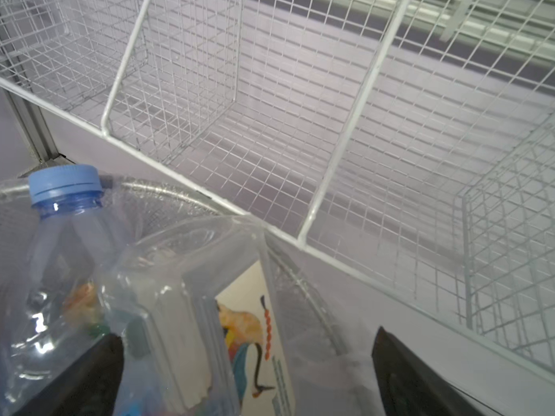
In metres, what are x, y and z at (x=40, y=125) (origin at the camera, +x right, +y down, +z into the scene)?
(-0.468, -0.153, 0.472)

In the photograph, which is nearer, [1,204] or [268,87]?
[1,204]

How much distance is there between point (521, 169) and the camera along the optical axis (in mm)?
225

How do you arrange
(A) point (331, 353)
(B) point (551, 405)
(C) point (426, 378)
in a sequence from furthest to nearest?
(B) point (551, 405) → (A) point (331, 353) → (C) point (426, 378)

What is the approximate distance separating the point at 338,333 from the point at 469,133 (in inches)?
7.44

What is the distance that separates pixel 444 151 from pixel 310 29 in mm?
146

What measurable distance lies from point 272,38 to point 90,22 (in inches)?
9.24

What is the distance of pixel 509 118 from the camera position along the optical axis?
20.9 cm

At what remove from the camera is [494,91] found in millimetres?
202

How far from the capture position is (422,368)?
0.259ft

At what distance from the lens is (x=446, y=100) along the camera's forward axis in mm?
216

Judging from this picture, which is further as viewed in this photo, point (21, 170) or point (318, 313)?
point (21, 170)

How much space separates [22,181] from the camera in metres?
0.14

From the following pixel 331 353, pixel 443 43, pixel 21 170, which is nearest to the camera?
pixel 331 353

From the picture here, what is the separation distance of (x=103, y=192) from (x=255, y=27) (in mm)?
188

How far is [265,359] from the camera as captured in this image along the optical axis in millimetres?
107

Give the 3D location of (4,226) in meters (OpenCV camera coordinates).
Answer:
(-0.157, 0.010, 0.138)

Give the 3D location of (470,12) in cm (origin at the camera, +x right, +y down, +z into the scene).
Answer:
(11.3, -11.0, 16.9)

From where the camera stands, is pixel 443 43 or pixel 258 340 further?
pixel 443 43

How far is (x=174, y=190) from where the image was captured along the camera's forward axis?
5.60 inches

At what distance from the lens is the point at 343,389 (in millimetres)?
120

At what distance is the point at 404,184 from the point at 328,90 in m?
0.11

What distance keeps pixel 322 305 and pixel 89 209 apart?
0.12m
